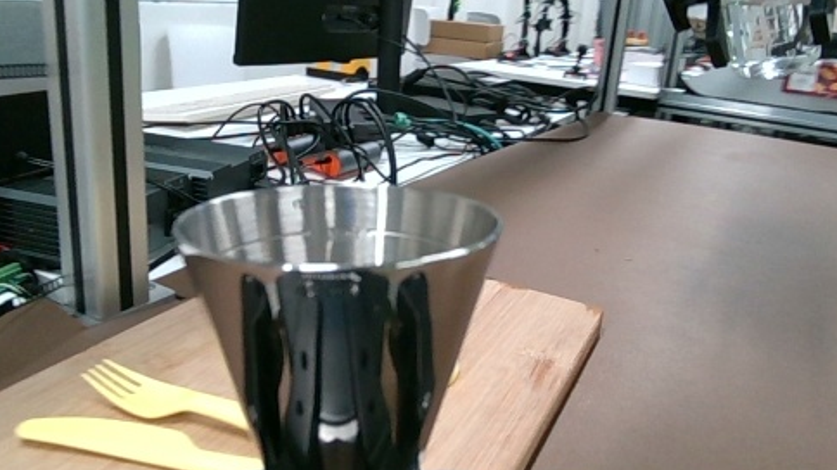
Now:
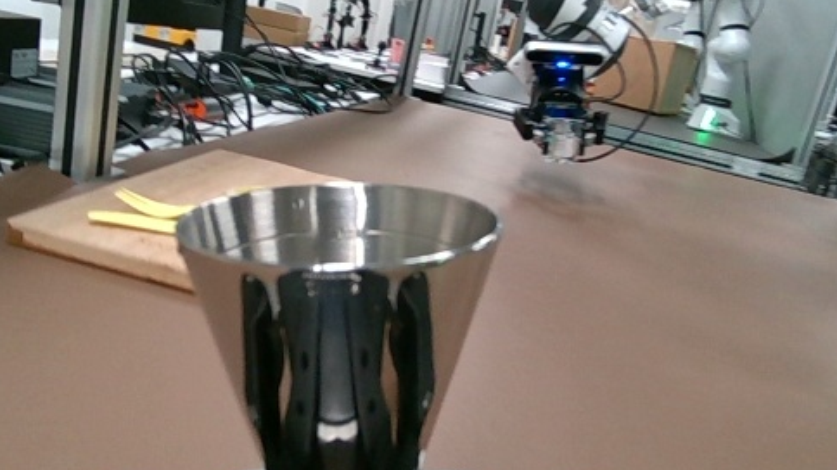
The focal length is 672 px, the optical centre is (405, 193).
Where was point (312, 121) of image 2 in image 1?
[477, 164]
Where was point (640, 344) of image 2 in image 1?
out of view
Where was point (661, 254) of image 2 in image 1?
out of view
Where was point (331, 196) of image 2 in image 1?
moved
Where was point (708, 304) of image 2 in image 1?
out of view
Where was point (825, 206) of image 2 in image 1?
out of view
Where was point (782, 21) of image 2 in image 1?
out of view
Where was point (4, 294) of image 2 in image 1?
out of view
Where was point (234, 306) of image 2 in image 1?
on the gripper
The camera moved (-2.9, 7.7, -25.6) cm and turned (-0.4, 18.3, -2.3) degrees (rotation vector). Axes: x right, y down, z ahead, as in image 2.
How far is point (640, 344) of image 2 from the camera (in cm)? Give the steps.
In image 1: out of view, so can't triangulate
Depth by eye ~ 51.8 cm
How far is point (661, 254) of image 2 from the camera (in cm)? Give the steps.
In image 1: out of view, so can't triangulate
Depth by eye ~ 78.2 cm
